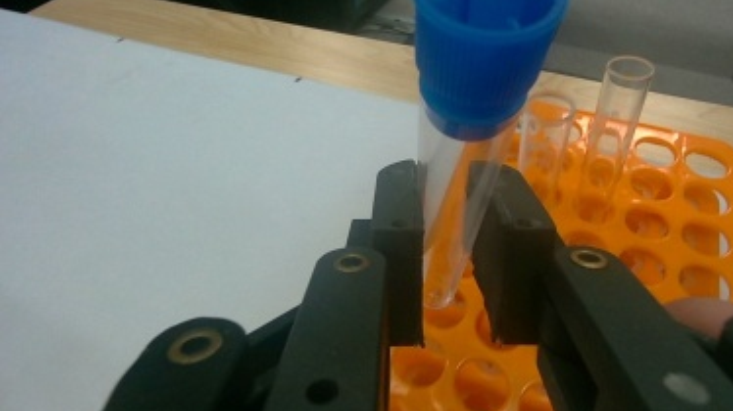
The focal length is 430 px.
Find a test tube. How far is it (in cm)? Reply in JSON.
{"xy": [630, 71], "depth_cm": 14.5}
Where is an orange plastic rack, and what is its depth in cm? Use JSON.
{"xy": [465, 388], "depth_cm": 14.3}
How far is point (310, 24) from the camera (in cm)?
147.6
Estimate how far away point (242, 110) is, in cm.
32.1
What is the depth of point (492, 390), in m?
0.142
